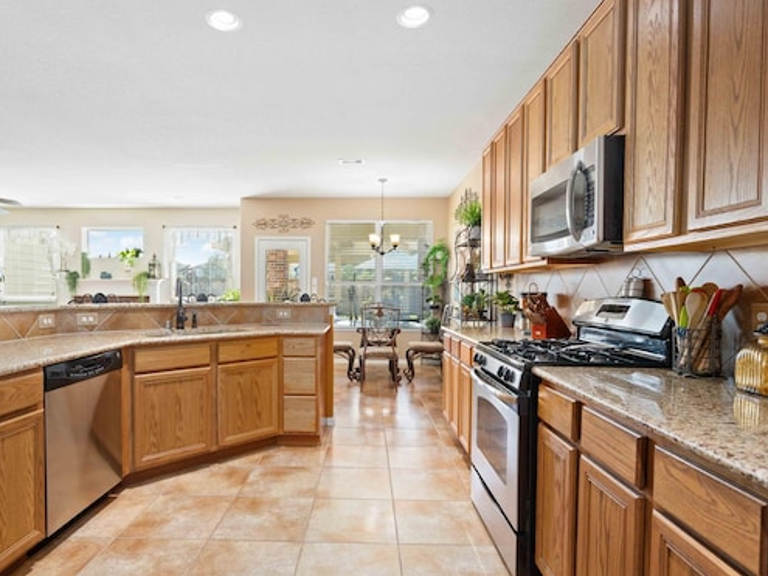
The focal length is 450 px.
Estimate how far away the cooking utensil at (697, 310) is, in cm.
153.3
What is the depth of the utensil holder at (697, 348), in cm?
152.3
